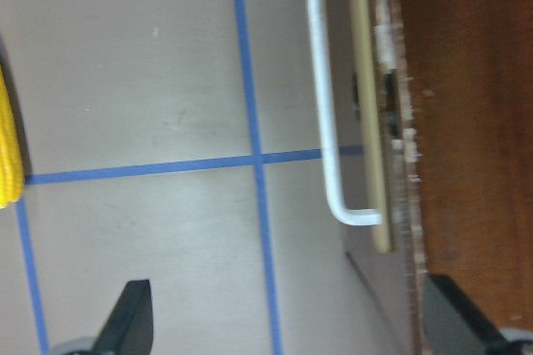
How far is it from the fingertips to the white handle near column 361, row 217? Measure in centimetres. 17.6
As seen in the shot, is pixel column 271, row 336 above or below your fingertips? below
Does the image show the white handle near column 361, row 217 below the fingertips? no
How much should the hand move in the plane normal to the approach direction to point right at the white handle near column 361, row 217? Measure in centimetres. 6.7 to the right and 2.6 down
